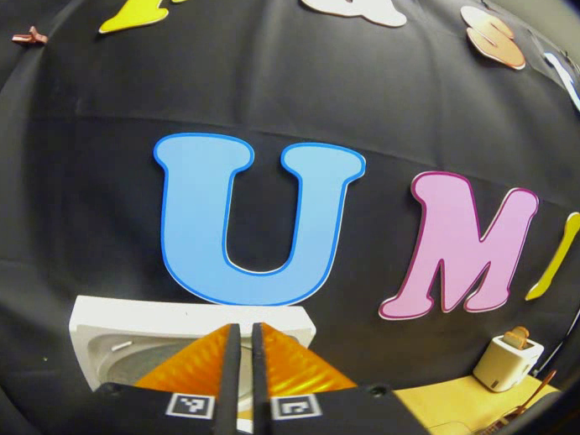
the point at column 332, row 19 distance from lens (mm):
384
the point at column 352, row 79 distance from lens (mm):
399
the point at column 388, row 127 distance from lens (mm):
407
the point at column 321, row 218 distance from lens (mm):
412
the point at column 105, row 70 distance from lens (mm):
361
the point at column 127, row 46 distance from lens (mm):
358
